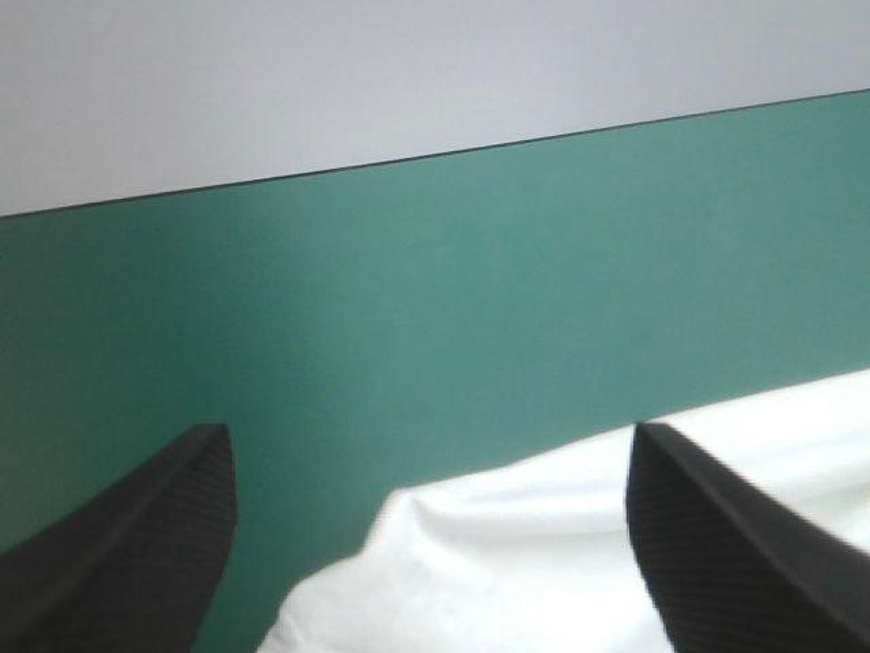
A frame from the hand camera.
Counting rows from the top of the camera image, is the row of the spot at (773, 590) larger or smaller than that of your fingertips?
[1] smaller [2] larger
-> 2
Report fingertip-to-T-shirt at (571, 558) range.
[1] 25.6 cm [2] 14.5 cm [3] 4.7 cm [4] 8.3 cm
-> 2
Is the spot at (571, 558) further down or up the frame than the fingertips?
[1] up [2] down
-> 2
